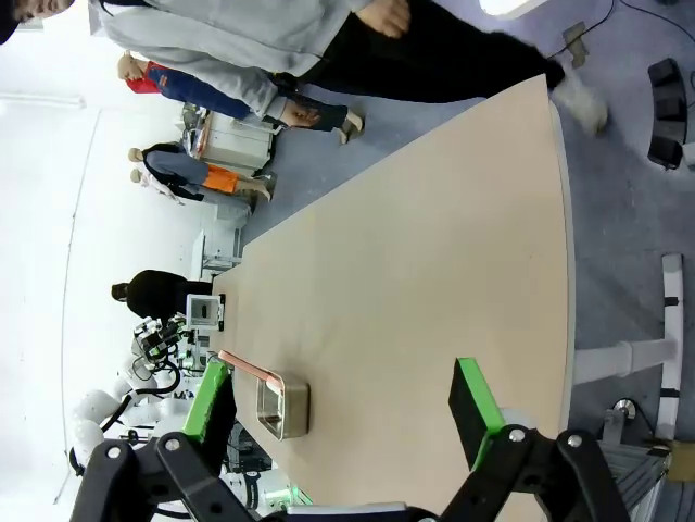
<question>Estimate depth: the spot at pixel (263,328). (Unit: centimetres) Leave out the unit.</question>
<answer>102</answer>
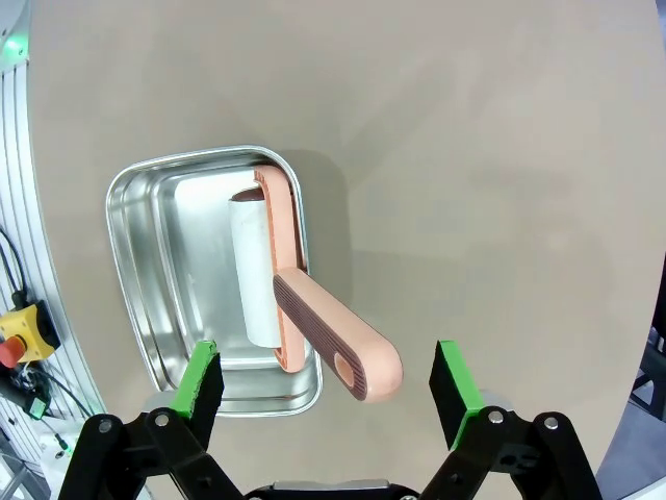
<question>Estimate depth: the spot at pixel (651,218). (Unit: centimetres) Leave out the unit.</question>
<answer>27</answer>
